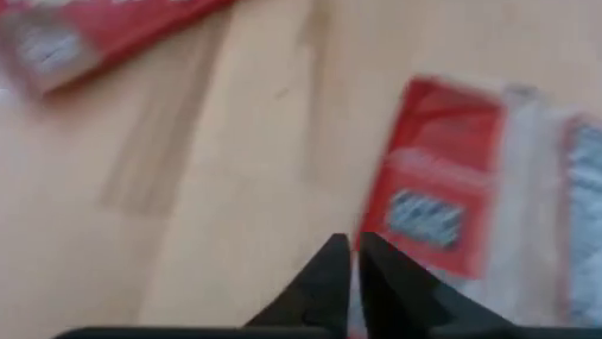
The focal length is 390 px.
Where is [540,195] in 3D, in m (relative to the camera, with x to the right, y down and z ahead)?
(0.090, 0.010, 0.140)

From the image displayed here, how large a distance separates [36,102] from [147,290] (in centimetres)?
9.3

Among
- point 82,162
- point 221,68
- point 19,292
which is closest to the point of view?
point 19,292

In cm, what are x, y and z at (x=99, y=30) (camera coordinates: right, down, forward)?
(-8.4, -5.7, 16.3)

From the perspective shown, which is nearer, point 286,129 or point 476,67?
point 286,129

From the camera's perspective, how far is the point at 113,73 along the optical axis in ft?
0.55

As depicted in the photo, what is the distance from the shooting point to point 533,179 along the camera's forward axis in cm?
14.3

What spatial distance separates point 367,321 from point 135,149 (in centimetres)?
10.7

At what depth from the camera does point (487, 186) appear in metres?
0.14

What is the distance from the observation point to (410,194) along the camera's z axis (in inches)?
5.24

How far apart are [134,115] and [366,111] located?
94 mm

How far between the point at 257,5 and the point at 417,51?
8.2cm

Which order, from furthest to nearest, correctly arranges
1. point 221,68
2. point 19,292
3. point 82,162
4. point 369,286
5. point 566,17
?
1. point 566,17
2. point 221,68
3. point 82,162
4. point 19,292
5. point 369,286

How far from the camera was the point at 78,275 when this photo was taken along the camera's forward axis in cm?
12.4

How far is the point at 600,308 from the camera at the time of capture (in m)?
0.12

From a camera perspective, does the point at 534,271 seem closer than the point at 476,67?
Yes

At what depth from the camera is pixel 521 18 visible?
199 millimetres

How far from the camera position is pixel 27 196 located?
0.14 m

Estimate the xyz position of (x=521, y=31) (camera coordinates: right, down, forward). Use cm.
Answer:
(11.3, -7.1, 19.3)

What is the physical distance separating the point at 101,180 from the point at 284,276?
0.247ft

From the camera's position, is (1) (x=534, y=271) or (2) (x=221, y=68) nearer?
(1) (x=534, y=271)

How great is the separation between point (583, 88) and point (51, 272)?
23.1cm

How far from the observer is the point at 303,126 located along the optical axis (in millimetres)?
157
